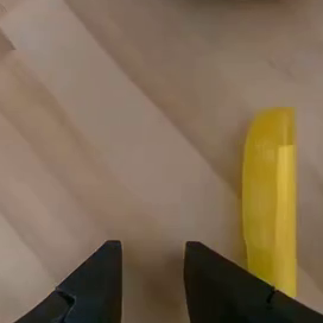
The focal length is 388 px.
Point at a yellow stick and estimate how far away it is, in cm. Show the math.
Position in the image: (268, 200)
Edge pixels: (240, 202), (296, 202)
Span in the image = 296 - 240 = 56 px
True span ≈ 1.5 cm
Depth = focal length · true span / span in the image = 388 · 1.5 / 56 = 10.4 cm
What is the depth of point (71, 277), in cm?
8.0
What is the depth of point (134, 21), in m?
0.125
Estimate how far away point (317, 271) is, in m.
0.109
